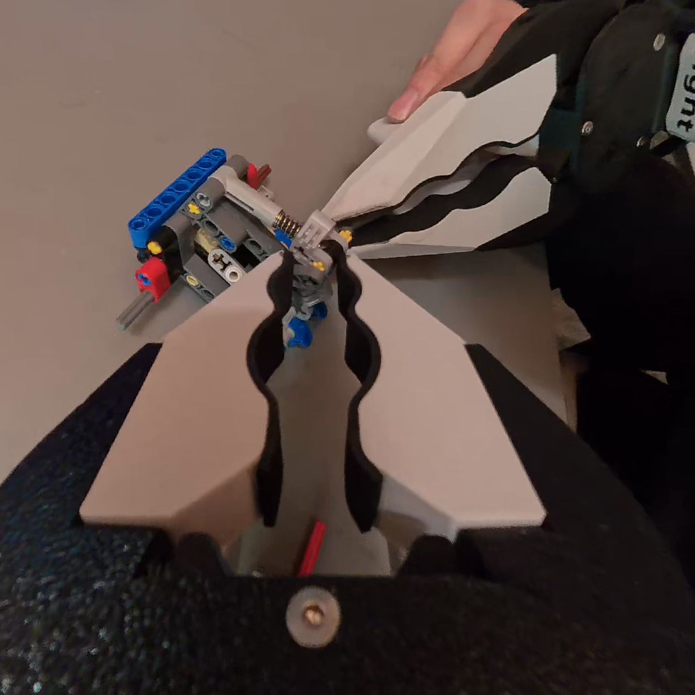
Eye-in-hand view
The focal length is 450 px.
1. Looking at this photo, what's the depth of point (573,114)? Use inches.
~7.0 inches
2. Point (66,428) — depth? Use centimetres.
~7.7 centimetres
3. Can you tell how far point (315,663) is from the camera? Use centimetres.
~5.0 centimetres
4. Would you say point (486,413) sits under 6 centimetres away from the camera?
No
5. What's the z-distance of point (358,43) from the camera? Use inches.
~10.8 inches
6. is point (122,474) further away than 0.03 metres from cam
Yes
